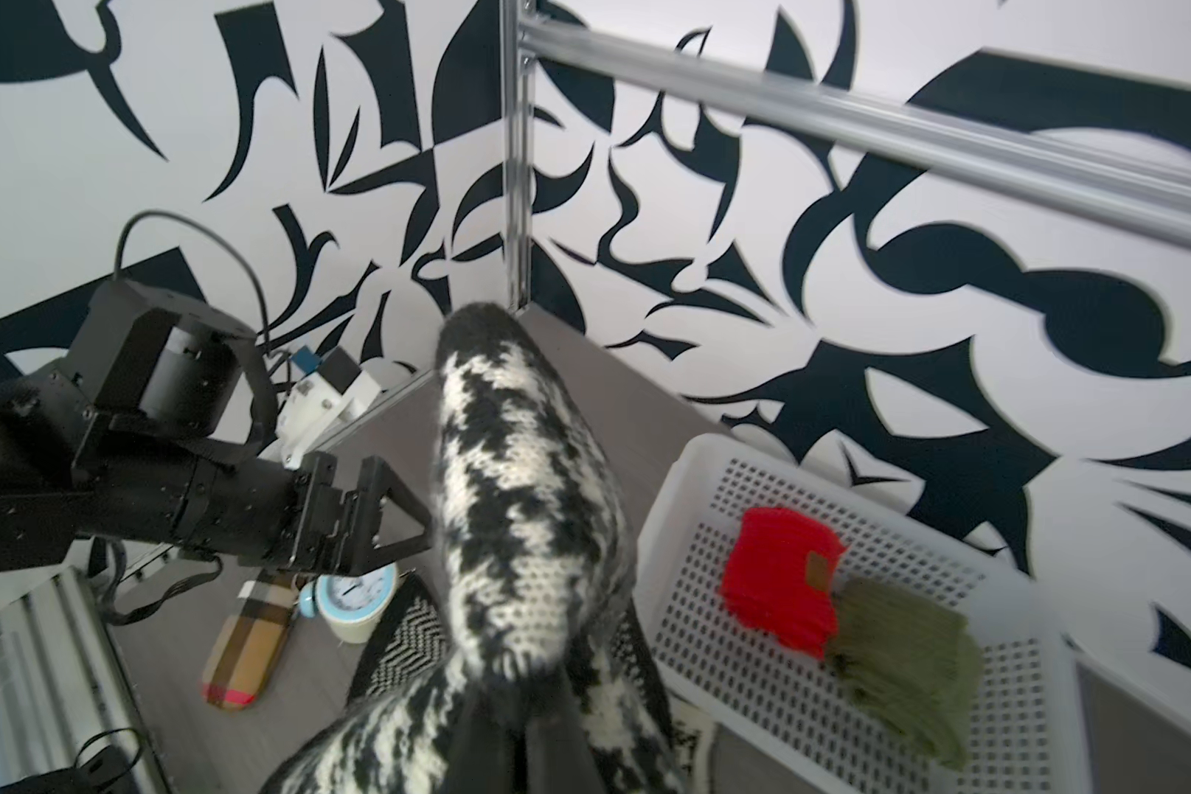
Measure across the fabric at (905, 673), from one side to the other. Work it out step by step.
Real span ≈ 11.3 cm
Opposite edges: (884, 721), (936, 603)
Span in the image = √((936 - 884)² + (721 - 603)²) = 129 px
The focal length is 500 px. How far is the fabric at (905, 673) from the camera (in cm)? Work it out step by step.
Depth = focal length × real span / span in the image = 500 × 11.3 / 129 = 43.8 cm
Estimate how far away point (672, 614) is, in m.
0.54
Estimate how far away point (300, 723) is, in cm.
48.0
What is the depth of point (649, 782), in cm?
6.0
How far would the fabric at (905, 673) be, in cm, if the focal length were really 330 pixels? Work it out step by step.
Depth = focal length × real span / span in the image = 330 × 11.3 / 129 = 28.9 cm
